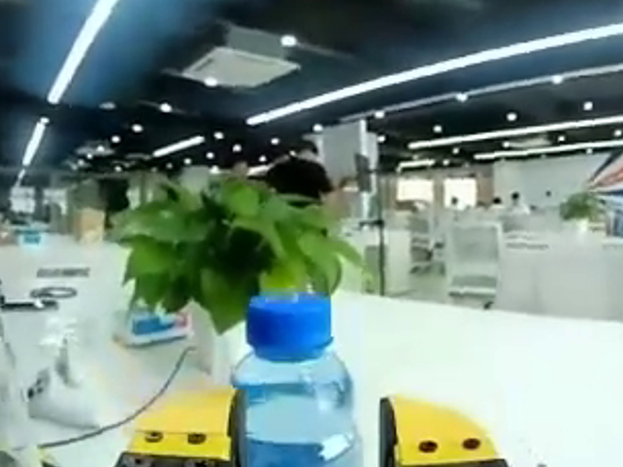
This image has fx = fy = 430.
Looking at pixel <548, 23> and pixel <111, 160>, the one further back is pixel <111, 160>.
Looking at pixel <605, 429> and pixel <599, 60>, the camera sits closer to pixel <605, 429>.
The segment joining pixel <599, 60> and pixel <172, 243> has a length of 4.68m.
